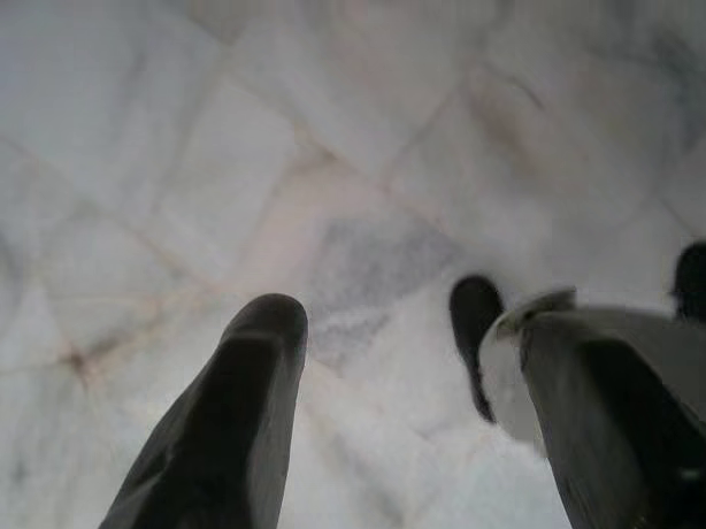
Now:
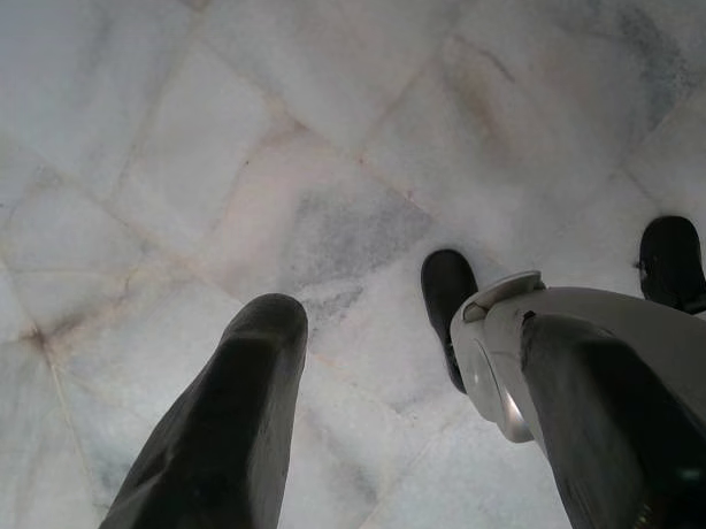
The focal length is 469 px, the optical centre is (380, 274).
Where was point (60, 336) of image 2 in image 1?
[96, 359]
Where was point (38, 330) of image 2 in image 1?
[76, 353]
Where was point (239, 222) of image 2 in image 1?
[268, 249]
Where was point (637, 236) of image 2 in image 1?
[671, 264]
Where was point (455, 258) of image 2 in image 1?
[483, 284]
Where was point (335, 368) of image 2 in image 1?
[362, 394]
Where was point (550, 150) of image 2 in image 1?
[579, 176]
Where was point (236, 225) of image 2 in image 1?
[265, 253]
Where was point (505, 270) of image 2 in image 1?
[534, 298]
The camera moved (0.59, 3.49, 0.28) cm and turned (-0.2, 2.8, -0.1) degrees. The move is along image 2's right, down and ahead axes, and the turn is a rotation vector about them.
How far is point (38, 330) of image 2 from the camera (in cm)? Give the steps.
Match in image 1: (76, 353)
Lens distortion: too large to triangulate
Depth by eye ≈ 67.4 cm
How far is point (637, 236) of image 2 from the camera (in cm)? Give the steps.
Match in image 1: (671, 264)
Lens distortion: small
Corrected for the turn = (671, 264) rotated by (0.2, -2.8, 0.1) degrees = (640, 263)
Parallax in y = 263 - 236 = 27 px
Pixels from centre = 263 - 274 = -11 px
Depth = (focal length · move down - pixels from centre · move ahead) / parallax = (469 · 3.49 - (-11) · 0.28) / 27 = (1636.81 - (-3.08)) / 27 = 1639.89 / 27 = 60.7 cm
